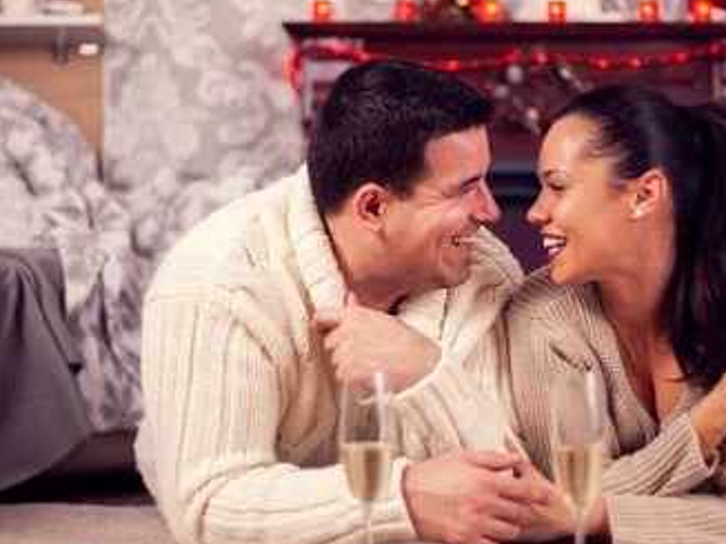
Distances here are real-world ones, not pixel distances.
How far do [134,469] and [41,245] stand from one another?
2.10 feet

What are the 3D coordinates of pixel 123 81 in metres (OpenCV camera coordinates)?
(-0.78, -0.62, 4.93)

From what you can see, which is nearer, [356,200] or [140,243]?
[356,200]

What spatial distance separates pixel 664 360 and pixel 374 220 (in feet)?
1.60

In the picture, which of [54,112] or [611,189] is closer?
[611,189]

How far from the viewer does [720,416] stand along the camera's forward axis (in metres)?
2.01

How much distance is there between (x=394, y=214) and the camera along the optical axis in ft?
6.85

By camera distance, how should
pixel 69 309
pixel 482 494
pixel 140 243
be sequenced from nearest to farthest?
pixel 482 494 → pixel 69 309 → pixel 140 243

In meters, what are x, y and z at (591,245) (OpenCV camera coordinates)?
(0.32, -0.04, 2.08)

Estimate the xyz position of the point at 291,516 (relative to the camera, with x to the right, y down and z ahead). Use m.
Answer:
(-0.09, 0.31, 1.94)

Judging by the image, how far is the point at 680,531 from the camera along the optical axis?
6.67 feet

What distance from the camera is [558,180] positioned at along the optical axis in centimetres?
211

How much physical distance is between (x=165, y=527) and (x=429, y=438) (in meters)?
0.71

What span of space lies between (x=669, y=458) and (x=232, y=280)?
647 millimetres

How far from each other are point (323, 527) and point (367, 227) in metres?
0.43

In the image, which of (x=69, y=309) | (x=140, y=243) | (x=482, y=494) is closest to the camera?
(x=482, y=494)

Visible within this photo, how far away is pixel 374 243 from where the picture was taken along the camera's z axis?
212cm

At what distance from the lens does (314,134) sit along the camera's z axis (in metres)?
2.16

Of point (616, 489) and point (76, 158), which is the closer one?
point (616, 489)

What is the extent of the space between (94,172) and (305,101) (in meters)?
0.69

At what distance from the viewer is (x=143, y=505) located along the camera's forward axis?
3164 millimetres

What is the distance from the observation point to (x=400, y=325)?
2.01m

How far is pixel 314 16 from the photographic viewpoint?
4.69 meters
